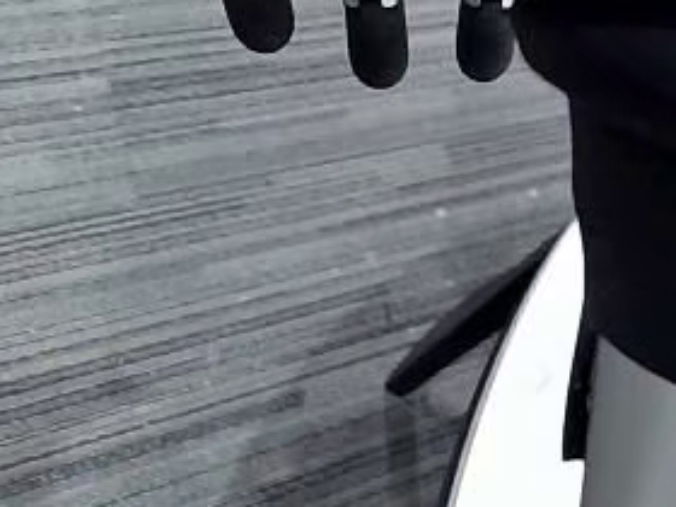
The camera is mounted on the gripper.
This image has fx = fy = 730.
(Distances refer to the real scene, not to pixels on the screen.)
[INFO] direct distance the point at (590, 348)–the point at (387, 307): 63.0 centimetres
[INFO] farther from viewpoint the point at (387, 307) vs the point at (621, 266): the point at (387, 307)
[INFO] the point at (191, 493)-to-point at (438, 78) depth gap: 14.6 centimetres
[INFO] true distance the point at (457, 160) to the point at (438, 78): 10.1 centimetres
[INFO] the point at (621, 266) distance from the point at (107, 257): 66.9 centimetres
[INFO] further back: the point at (457, 160) or the point at (590, 348): the point at (457, 160)
